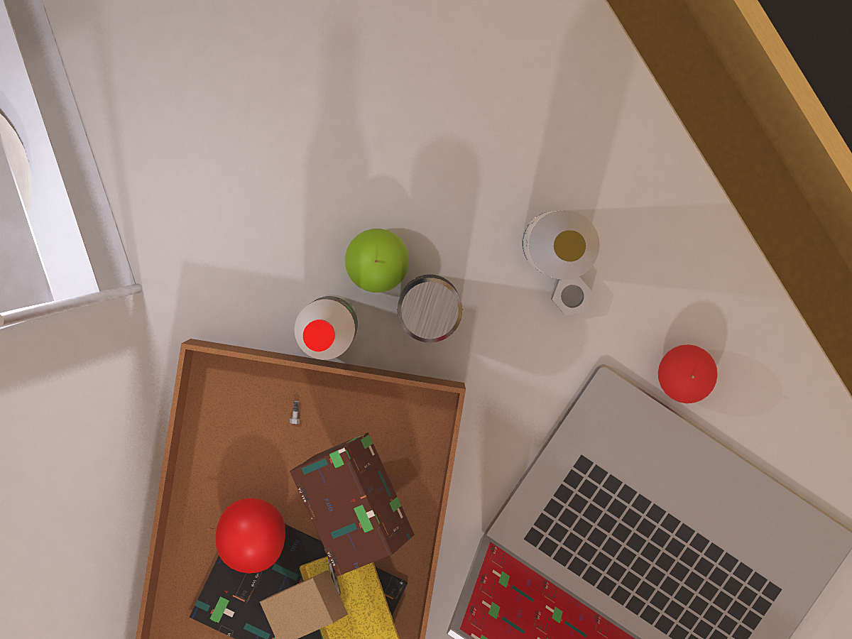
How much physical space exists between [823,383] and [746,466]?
123 mm

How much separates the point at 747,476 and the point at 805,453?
7.0 cm

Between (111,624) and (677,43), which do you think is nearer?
(111,624)

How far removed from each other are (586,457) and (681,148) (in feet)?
1.143

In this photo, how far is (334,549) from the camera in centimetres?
181.8

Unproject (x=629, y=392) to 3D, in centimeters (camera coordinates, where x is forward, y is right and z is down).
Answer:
(191.7, 21.9, 7.8)

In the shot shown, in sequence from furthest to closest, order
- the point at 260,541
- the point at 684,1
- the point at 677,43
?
the point at 677,43
the point at 684,1
the point at 260,541

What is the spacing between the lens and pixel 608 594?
75.91 inches

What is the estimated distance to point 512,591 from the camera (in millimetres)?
1858

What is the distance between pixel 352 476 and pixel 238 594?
0.754ft

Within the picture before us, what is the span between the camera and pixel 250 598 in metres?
1.929

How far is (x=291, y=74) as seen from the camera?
1.911 metres

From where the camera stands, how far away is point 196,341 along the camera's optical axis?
1898 millimetres

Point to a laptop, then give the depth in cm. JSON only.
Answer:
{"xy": [645, 535], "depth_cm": 192.5}

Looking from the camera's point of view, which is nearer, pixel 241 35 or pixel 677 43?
pixel 241 35

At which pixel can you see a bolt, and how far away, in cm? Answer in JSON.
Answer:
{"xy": [295, 413], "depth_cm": 192.0}

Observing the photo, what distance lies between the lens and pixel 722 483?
1.922 metres

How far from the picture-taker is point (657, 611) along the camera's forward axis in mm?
1929

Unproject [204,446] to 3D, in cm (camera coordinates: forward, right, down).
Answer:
(193.0, -24.0, 13.8)
